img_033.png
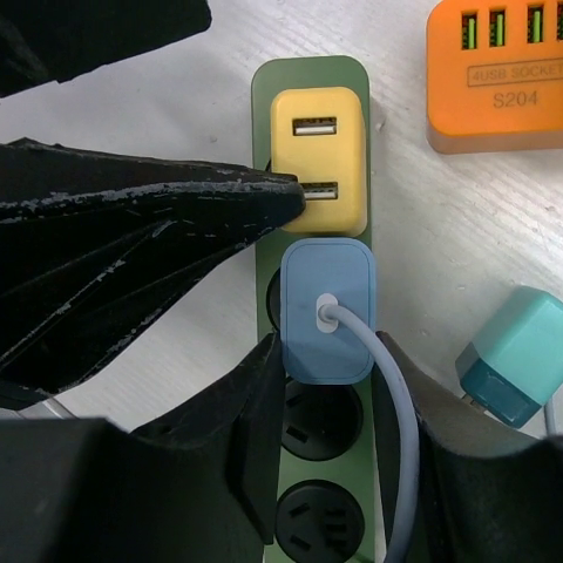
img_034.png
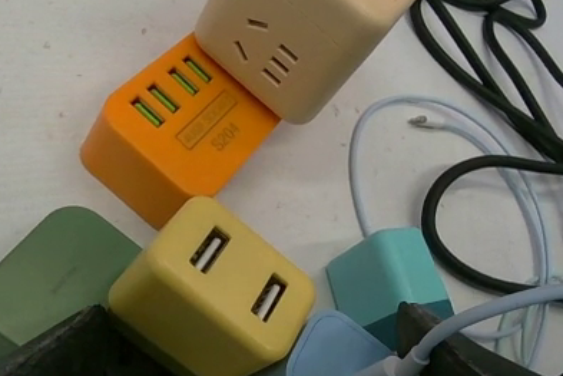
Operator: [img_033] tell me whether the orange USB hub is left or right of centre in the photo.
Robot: Right
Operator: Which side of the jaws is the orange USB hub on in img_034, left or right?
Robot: Left
